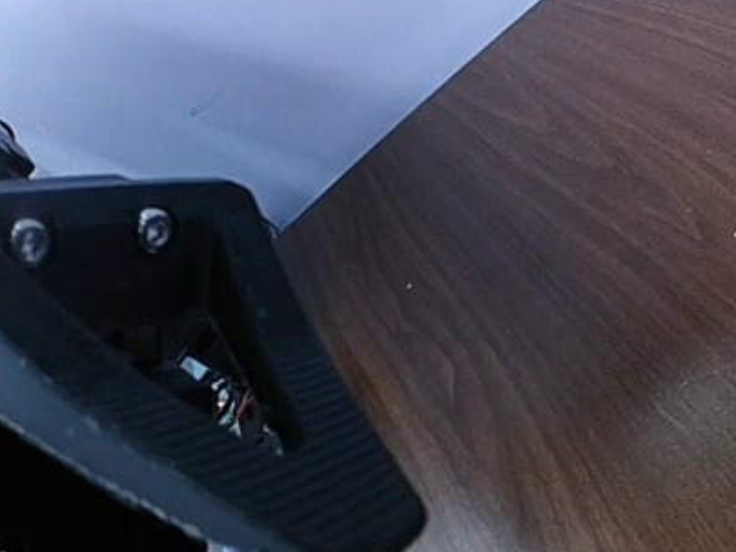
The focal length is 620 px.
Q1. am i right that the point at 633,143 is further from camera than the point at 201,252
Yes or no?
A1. yes

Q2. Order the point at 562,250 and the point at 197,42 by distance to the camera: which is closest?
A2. the point at 562,250

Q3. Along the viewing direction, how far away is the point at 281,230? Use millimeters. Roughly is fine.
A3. 703 millimetres

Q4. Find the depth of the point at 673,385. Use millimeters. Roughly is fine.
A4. 301 millimetres

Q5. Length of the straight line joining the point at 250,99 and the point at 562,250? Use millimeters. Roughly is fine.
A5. 368 millimetres

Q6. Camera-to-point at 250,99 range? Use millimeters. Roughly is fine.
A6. 615 millimetres

